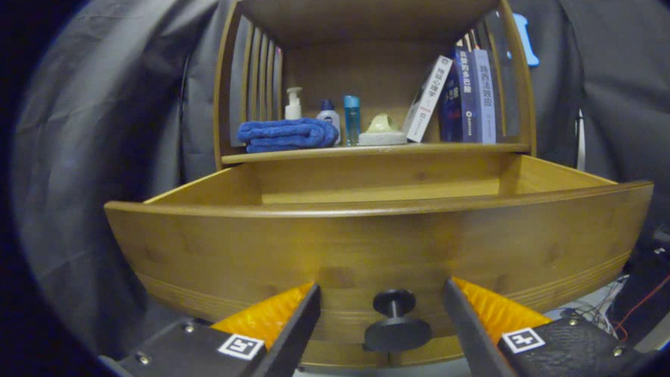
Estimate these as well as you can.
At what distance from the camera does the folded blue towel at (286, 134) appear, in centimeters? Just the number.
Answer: 43.1
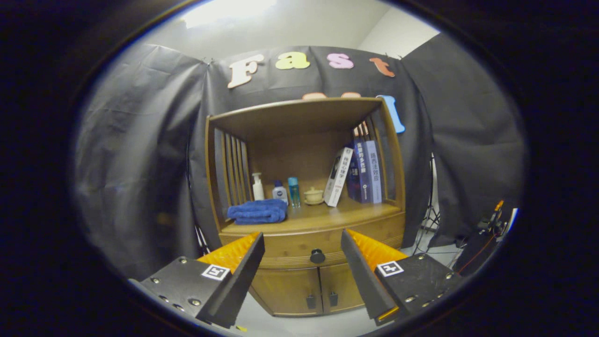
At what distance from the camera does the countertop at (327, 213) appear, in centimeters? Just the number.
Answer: 49.1
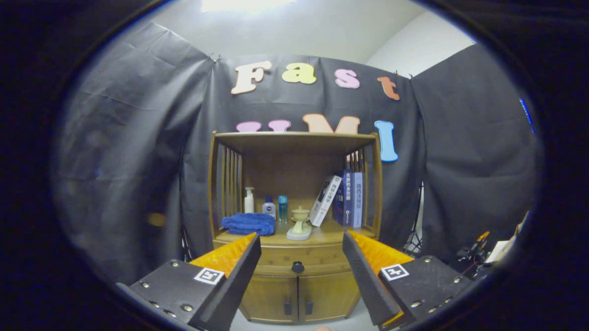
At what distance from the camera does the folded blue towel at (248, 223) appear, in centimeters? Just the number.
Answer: 50.3
